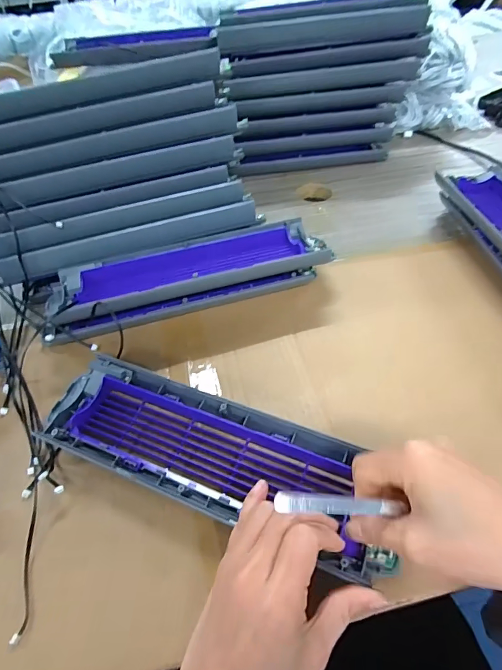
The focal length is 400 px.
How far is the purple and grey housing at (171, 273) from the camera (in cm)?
42.6
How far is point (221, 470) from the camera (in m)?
0.298
